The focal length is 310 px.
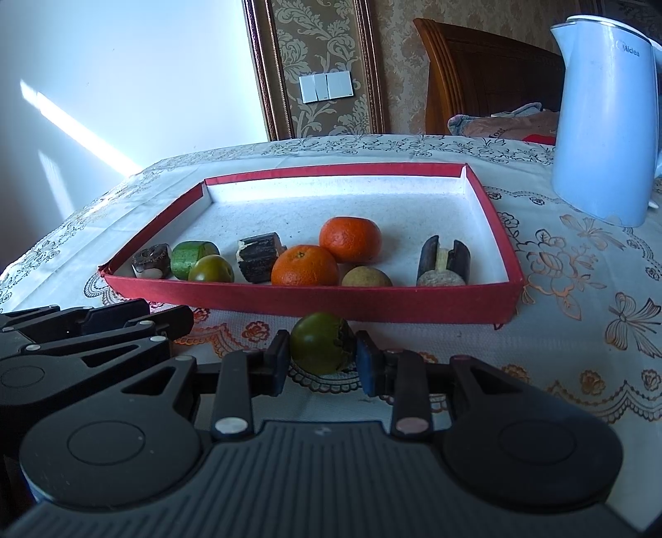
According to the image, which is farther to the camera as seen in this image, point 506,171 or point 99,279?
point 506,171

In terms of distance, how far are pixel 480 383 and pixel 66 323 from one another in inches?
7.87

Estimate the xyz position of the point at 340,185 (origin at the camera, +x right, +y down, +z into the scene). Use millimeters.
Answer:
(20, -85, 331)

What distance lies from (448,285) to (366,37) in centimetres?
101.3

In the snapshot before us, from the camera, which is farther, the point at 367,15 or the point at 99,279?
the point at 367,15

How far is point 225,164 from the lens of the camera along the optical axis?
0.546 metres

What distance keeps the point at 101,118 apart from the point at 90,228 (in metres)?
0.558

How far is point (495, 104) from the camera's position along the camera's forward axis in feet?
3.415

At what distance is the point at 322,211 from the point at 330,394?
203 mm

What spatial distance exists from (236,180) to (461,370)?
1.117 feet

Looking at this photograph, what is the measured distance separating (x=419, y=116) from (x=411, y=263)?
1096 millimetres

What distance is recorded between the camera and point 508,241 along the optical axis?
172 mm

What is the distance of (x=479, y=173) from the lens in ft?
1.163

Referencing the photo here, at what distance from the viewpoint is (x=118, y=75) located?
659 millimetres

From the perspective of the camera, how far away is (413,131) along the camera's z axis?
1.117 metres

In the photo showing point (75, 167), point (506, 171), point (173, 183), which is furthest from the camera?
point (75, 167)

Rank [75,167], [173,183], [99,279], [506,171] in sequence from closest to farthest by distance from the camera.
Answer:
1. [99,279]
2. [506,171]
3. [173,183]
4. [75,167]

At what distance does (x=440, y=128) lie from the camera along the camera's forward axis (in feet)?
3.423

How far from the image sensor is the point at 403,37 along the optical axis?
907mm

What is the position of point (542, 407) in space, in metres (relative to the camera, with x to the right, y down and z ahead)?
(0.052, 0.034, 0.053)

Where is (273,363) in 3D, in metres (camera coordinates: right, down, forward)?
(-0.017, 0.035, 0.102)

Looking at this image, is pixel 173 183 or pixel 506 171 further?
pixel 173 183

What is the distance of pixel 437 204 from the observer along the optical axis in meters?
0.289
